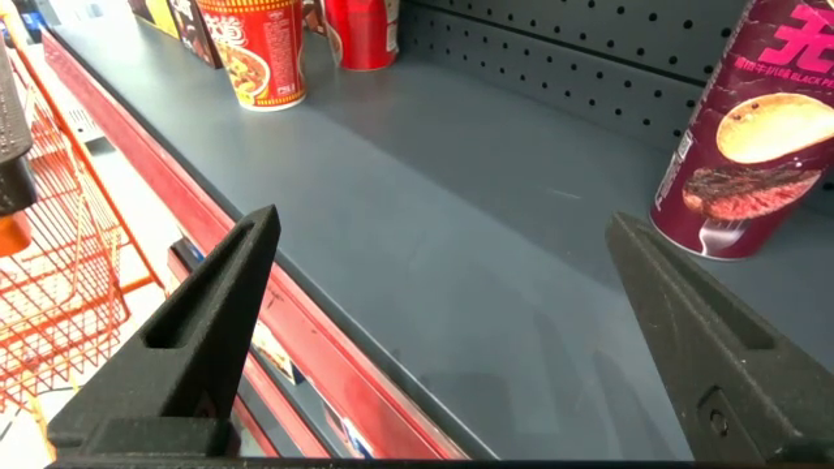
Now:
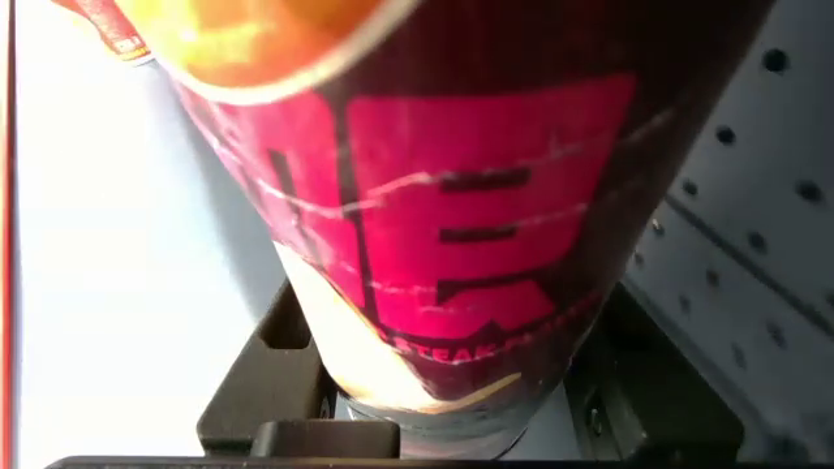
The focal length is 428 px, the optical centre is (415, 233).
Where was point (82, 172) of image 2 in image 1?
[267, 172]
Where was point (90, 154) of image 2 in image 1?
[263, 160]
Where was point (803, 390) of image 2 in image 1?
out of view
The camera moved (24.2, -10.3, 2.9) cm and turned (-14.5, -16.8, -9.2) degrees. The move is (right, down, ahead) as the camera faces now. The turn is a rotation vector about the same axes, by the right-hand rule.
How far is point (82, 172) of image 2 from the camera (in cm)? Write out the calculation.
In image 1: (267, 172)
Lens distortion: small
Without the rotation = (267, 172) rotated by (14.5, 16.8, 9.2) degrees = (413, 47)
Parallax in x = 413 − 82 = 331 px
Pixels from centre = 413 − 415 = -2 px
Depth = (focal length × move right − pixels from centre × move ahead) / parallax = (428 × 24.2 − (-2) × 2.9) / 331 = (10357.6 − (-5.8)) / 331 = 10363.4 / 331 = 31.3 cm
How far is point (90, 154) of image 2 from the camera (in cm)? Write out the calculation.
In image 1: (263, 160)
Lens distortion: small
Without the rotation = (263, 160) rotated by (14.5, 16.8, 9.2) degrees = (410, 34)
Parallax in x = 410 − 90 = 320 px
Pixels from centre = 410 − 415 = -5 px
Depth = (focal length × move right − pixels from centre × move ahead) / parallax = (428 × 24.2 − (-5) × 2.9) / 320 = (10357.6 − (-14.5)) / 320 = 10372.1 / 320 = 32.4 cm
